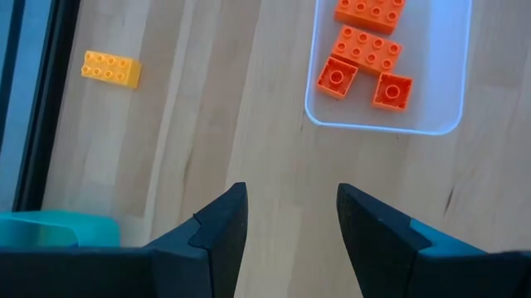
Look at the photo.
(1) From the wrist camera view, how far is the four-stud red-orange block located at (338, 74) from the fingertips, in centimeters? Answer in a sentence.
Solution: The distance separating the four-stud red-orange block located at (338, 74) from the fingertips is 20.7 cm.
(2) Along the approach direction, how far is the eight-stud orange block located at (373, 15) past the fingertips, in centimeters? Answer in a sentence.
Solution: The remaining forward travel before the fingers are even with the eight-stud orange block located at (373, 15) is 21.0 cm.
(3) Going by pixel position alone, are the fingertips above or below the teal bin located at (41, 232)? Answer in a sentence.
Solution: In the picture, the fingertips are above the teal bin located at (41, 232).
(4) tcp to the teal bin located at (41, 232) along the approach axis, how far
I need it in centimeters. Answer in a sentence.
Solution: The remaining forward travel before the fingers are even with the teal bin located at (41, 232) is 19.0 cm.
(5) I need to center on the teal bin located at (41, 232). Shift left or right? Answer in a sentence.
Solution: To reach the teal bin located at (41, 232), the hand has to go left.
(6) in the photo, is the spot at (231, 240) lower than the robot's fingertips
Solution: Yes.
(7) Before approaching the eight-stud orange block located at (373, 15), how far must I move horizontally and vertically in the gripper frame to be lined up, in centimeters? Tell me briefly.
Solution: You'd move 9.8 cm to the right and 9.4 cm up.
